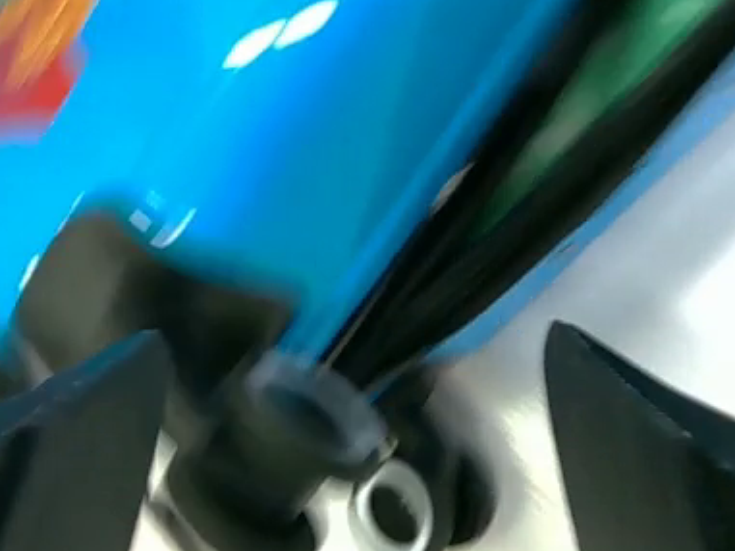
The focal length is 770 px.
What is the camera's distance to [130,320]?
0.741 ft

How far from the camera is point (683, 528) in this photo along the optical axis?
0.082m

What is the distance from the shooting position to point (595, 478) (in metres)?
0.116

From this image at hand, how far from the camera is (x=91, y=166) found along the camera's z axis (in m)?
0.237

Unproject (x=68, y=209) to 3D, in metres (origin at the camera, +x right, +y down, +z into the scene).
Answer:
(-0.094, -0.021, 0.239)

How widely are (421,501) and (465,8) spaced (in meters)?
0.223

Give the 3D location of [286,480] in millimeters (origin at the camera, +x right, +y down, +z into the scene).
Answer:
(-24, 61, 226)

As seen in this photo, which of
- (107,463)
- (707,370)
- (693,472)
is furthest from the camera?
(707,370)

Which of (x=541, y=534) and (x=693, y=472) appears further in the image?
(x=541, y=534)

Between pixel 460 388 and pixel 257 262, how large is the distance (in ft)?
0.649

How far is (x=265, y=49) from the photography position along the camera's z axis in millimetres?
211

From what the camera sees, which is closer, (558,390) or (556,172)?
(558,390)

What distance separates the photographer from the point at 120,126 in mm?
234

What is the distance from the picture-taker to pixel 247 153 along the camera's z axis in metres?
0.216

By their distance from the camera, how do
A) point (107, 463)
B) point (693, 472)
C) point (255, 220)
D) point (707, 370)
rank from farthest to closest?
point (707, 370) > point (255, 220) > point (107, 463) > point (693, 472)

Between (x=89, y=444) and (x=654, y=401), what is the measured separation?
8.0cm

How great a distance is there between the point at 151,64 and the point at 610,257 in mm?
233

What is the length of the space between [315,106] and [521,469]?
23.3 centimetres

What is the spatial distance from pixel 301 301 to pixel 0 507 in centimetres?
16.3

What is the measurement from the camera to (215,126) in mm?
216

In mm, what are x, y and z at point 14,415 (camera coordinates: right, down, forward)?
(-46, 18, 100)

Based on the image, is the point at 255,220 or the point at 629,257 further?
the point at 629,257

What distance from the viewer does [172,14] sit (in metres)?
0.231
